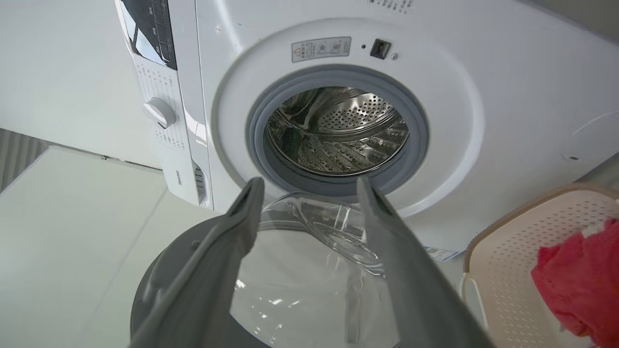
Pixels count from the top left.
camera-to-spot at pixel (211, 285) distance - 67 millimetres
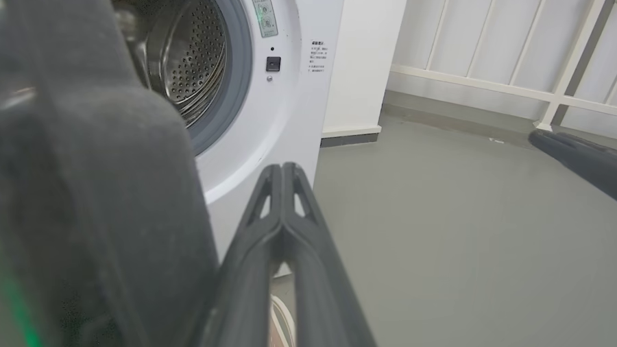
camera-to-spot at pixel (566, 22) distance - 1630 millimetres
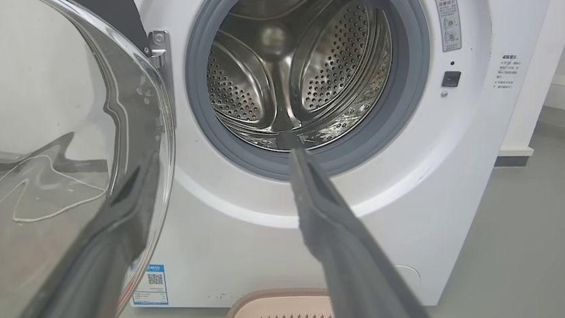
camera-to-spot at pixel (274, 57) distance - 837 millimetres
